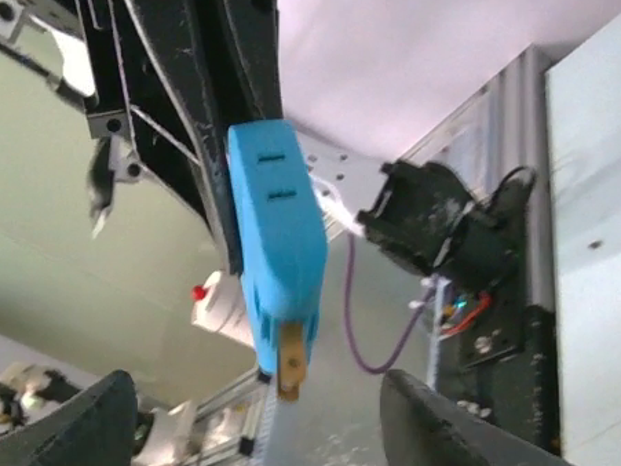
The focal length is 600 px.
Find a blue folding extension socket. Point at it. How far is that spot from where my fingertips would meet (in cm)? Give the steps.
Where the fingertips would meet: pixel (255, 379), depth ≈ 14.9 cm
Blue folding extension socket: pixel (280, 217), depth ≈ 13.9 cm
Ahead = object depth - fingertip depth = 13.9 - 14.9 = -1.0 cm
Right of the fingertips ≈ 0.6 cm
Down from the fingertips ≈ -3.9 cm
Straight-line distance = √(ahead² + right² + down²) = √((-1.0)² + 0.6² + (-3.9)²) = 4.1 cm
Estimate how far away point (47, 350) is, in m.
2.186
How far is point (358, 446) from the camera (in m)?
0.648
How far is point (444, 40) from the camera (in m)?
0.717
